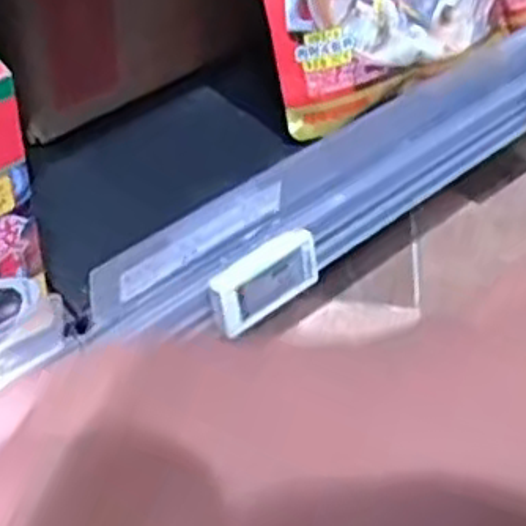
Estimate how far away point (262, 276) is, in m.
0.551
